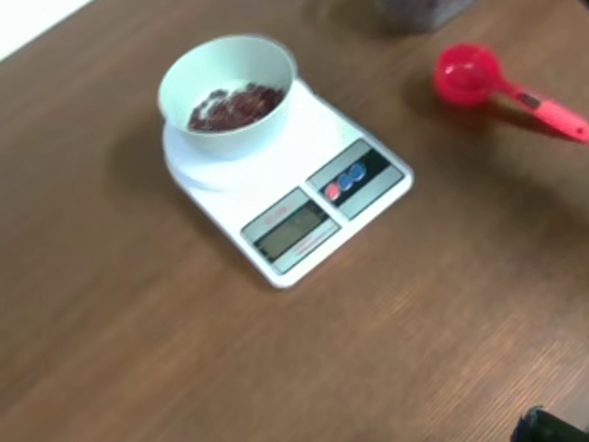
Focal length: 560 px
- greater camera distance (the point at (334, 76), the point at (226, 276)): The point at (334, 76)
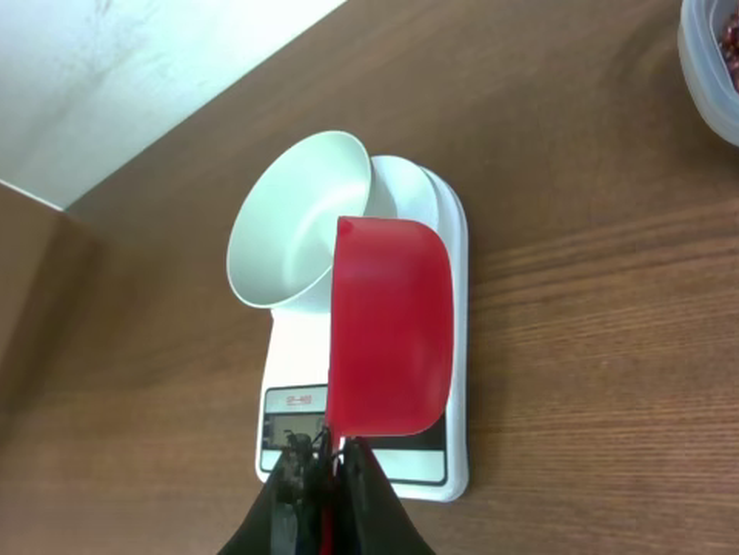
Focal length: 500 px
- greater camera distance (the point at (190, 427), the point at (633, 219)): The point at (190, 427)
